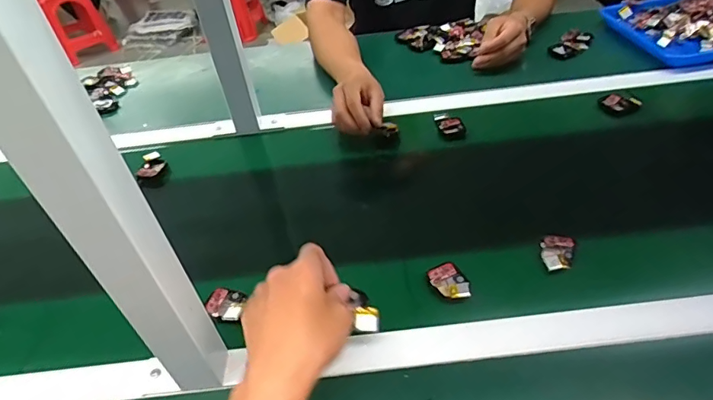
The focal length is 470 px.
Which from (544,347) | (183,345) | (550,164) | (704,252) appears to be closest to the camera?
(183,345)

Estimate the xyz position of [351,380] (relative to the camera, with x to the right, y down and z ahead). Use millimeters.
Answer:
(-5, 170, 440)

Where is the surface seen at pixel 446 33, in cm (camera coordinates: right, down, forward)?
(17.8, -33.1, 95.1)

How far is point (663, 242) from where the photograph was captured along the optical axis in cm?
53.2

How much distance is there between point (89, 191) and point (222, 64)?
0.457m

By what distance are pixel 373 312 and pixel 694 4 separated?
3.123 feet

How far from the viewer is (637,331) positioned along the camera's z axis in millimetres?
456

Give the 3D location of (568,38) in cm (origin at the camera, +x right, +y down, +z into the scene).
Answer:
(39.9, -30.3, 89.4)

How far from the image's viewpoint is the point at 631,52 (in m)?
0.912

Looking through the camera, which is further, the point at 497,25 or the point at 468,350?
the point at 497,25

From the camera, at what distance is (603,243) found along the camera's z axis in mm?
561

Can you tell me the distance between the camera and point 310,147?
0.797 m

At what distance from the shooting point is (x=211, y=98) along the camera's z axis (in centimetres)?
90.1

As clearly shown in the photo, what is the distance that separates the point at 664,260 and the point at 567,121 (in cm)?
30.2

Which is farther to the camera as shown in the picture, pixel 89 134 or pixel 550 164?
pixel 550 164

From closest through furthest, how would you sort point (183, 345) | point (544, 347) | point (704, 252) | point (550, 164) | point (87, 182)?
point (87, 182) → point (183, 345) → point (544, 347) → point (704, 252) → point (550, 164)

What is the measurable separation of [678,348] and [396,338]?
10.10 inches

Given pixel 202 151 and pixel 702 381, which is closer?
pixel 702 381

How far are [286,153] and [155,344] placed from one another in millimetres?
466

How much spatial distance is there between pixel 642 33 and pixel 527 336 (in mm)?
728

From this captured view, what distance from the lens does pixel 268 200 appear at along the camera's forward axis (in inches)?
34.73

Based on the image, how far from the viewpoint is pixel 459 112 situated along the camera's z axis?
34.27 inches

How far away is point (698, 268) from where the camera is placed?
0.528 metres
